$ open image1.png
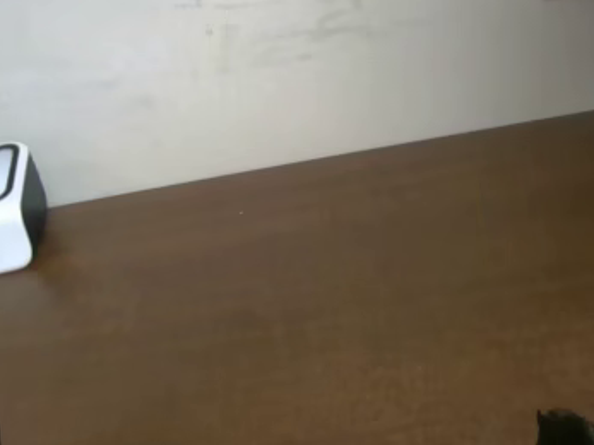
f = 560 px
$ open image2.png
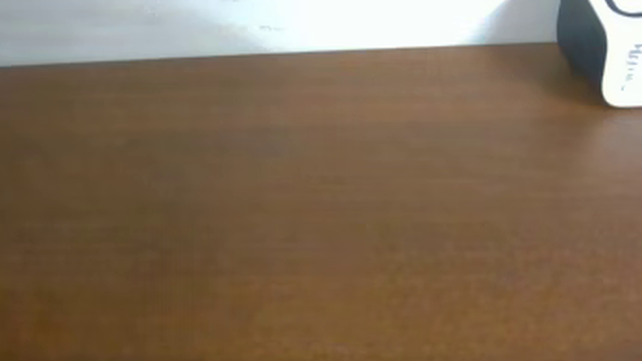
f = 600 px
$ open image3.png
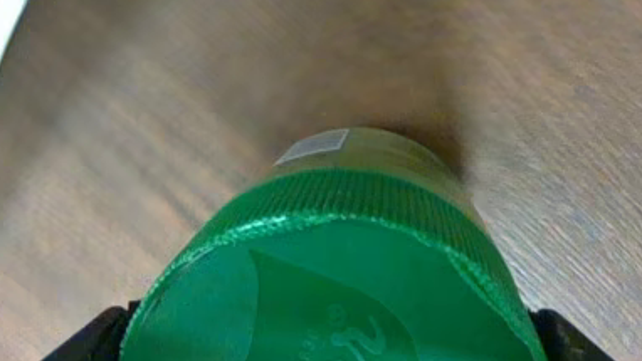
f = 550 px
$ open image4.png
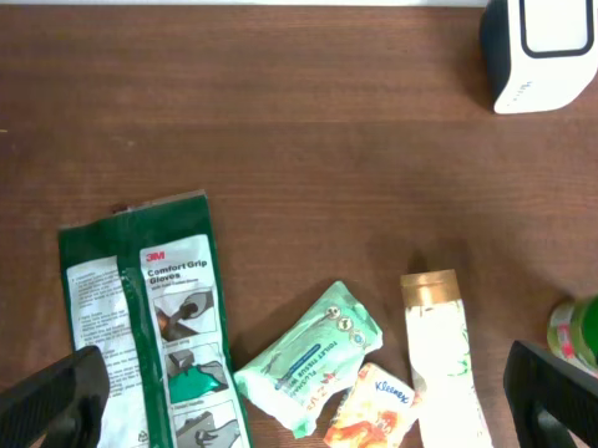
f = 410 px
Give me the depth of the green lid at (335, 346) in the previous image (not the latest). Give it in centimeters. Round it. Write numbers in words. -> Seven centimetres
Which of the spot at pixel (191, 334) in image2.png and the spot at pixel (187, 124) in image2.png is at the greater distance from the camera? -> The spot at pixel (187, 124) in image2.png
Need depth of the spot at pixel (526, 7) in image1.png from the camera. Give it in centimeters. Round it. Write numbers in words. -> Fifty-eight centimetres
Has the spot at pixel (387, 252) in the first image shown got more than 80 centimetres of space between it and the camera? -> No
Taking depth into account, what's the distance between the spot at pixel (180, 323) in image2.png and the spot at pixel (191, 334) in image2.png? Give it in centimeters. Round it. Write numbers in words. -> One centimetre
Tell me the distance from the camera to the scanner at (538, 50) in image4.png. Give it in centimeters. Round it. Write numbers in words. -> Thirty-seven centimetres
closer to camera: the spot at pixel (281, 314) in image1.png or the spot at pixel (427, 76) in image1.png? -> The spot at pixel (281, 314) in image1.png
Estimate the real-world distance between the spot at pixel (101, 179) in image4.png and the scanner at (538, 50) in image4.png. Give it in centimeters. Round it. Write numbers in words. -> Forty-three centimetres
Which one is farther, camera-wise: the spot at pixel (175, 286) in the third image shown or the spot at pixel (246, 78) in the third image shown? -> The spot at pixel (246, 78) in the third image shown
